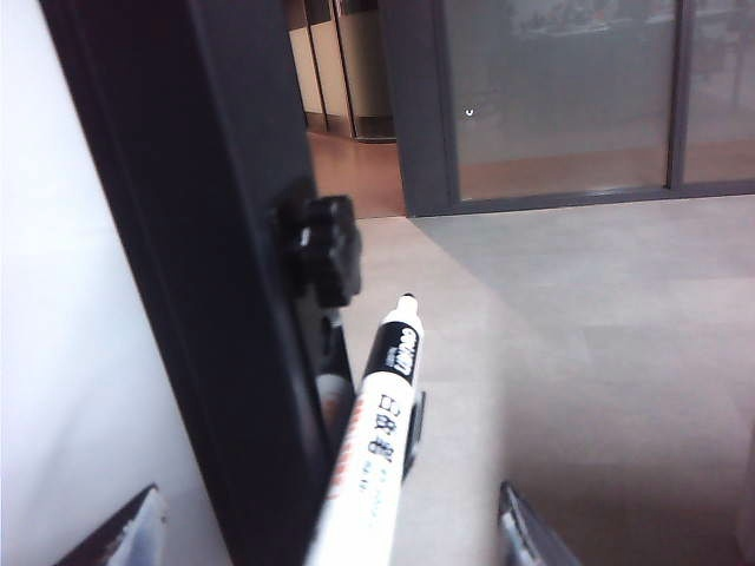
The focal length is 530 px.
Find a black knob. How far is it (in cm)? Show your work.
Location: (328, 236)
Edges: (329, 197), (329, 307)
Size in the image = 307 - 197 = 110 px
Actual size ≈ 2.4 cm
Distance from the camera = focal length × actual size / size in the image = 530 × 2.4 / 110 = 11.6 cm
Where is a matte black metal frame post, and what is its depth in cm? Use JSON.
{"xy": [428, 130], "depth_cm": 270.9}
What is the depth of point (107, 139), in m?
0.097
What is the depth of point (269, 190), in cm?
10.4
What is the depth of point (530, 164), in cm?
271.4
